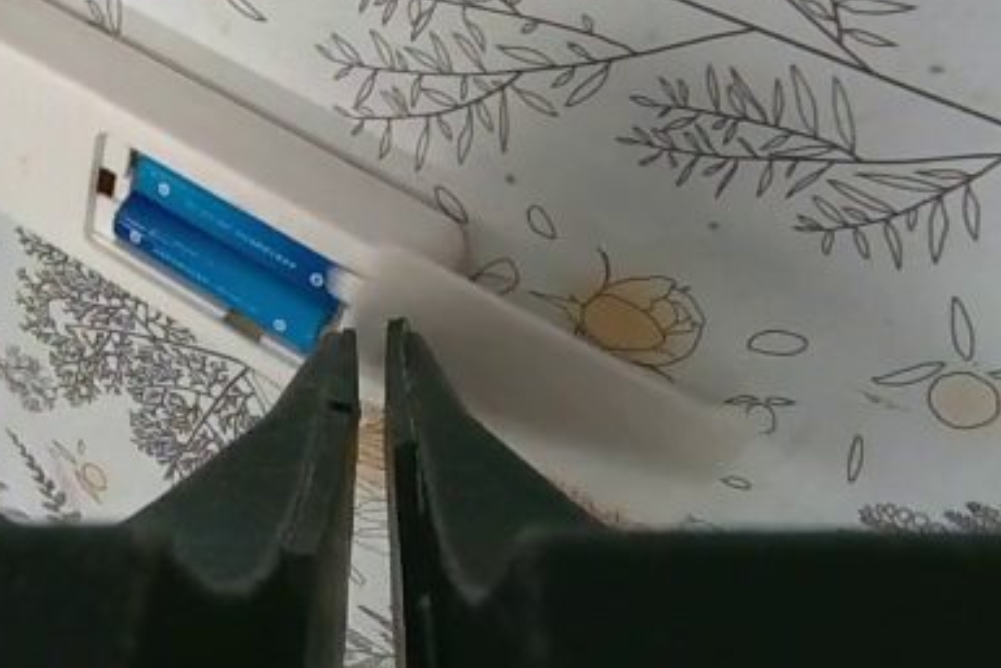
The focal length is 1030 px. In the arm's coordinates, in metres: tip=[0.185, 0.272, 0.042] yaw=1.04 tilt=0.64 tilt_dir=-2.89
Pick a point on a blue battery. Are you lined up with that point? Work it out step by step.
Blue battery: at (237, 230)
Where the gripper would land if lowered vertically: (401, 322)
Gap right in the image: about -0.030 m
Gap up in the image: about 0.009 m
Image right, in the arm's axes = (cos(yaw), sin(yaw)) = (cos(1.04), sin(1.04)) = (0.506, 0.862)
Image up, in the arm's axes = (-sin(yaw), cos(yaw)) = (-0.862, 0.506)
Move = gap right * image right + gap up * image up = -0.030 * (0.506, 0.862) + 0.009 * (-0.862, 0.506) = (-0.023, -0.021) m
Target = tip + move = (0.185, 0.272) + (-0.023, -0.021) = (0.162, 0.251) m
Length of the move = sqrt((-0.023)^2 + (-0.021)^2) = 0.031 m
Lined up (within 0.02 m)? 0.031 >= 0.02, so no
